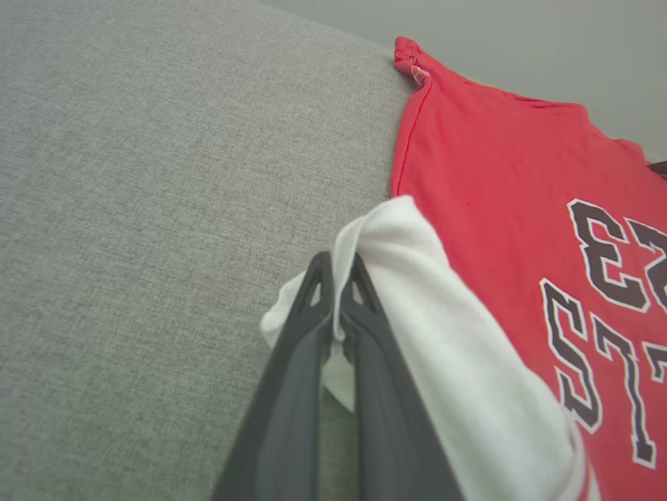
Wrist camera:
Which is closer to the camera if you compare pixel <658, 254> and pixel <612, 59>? pixel <658, 254>
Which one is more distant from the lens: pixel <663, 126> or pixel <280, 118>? pixel <663, 126>
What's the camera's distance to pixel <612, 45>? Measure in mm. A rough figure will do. 486 millimetres
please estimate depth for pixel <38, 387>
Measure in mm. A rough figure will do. 108 millimetres
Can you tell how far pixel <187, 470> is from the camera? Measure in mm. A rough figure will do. 109 millimetres
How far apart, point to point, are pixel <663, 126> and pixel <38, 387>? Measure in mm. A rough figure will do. 837 millimetres
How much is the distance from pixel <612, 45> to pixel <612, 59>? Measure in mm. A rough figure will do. 22 millimetres
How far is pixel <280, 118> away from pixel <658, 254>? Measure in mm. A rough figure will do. 266 millimetres
